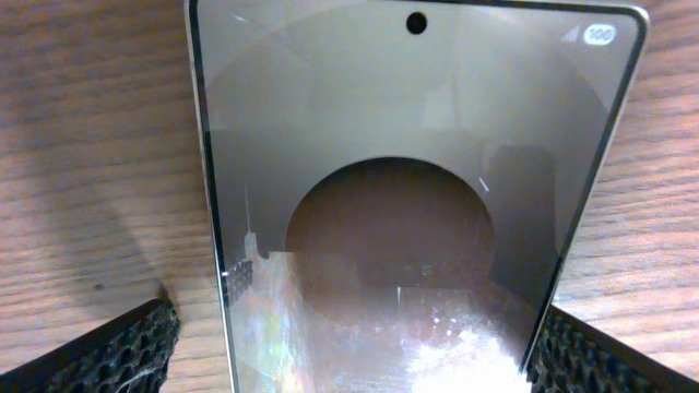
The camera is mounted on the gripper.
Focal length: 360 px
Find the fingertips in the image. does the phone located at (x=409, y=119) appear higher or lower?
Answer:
higher
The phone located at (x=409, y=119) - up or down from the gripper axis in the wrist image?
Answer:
up
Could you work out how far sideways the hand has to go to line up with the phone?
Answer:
right by 1.3 cm
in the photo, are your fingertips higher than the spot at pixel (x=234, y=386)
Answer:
yes
